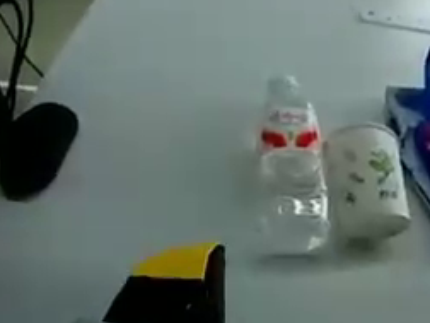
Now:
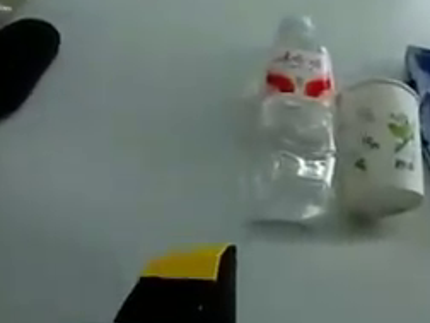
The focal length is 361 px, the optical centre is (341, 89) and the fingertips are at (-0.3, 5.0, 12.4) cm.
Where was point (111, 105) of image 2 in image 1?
[131, 172]
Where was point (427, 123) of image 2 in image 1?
[409, 154]
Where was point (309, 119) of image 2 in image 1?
[301, 166]
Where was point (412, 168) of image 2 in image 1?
[395, 196]
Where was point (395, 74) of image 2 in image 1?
[376, 114]
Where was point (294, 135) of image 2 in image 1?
[290, 181]
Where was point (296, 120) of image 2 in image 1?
[290, 168]
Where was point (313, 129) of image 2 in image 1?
[306, 173]
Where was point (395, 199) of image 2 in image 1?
[385, 224]
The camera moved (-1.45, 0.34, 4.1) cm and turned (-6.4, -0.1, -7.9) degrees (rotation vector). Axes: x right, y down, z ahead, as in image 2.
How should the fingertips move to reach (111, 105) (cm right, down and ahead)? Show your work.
Match in image 1: (131, 172)
Lens distortion: too large to triangulate
Depth by eye ≈ 22.5 cm
Right of the camera ≈ -16.8 cm
Down from the camera ≈ 1.1 cm
Offset = (right, down, depth) - fingertips = (-16.8, 1.1, 22.5) - (-0.3, 5.0, 12.4) = (-16.5, -3.9, 10.1) cm
Would the fingertips close on that exact spot? no
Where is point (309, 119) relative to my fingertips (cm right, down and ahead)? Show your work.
Match in image 1: (301, 166)
Lens distortion: small
Without the rotation = (301, 166) rotated by (6.4, 0.1, 7.9) degrees = (295, 119)
Shift in x = 295 - 309 = -14 px
Pixels from centre = 295 - 341 = -46 px
Depth = (focal length × move right - pixels from centre × move ahead) / shift = (361 × (-1.45) - (-46) × 4.1) / (-14) = (-523.45 - (-188.6)) / (-14) = -334.85 / (-14) = 23.9 cm
Right of the camera = (x - centre x) × depth / focal length = (309 - 341) × 23.9 / 361 = -2.1 cm
Down from the camera = (y - centre y) × depth / focal length = (119 - 89) × 23.9 / 361 = 2.0 cm
Offset = (right, down, depth) - fingertips = (-2.1, 2.0, 23.9) - (-0.3, 5.0, 12.4) = (-1.8, -3.0, 11.5) cm
Would the fingertips close on that exact spot? no
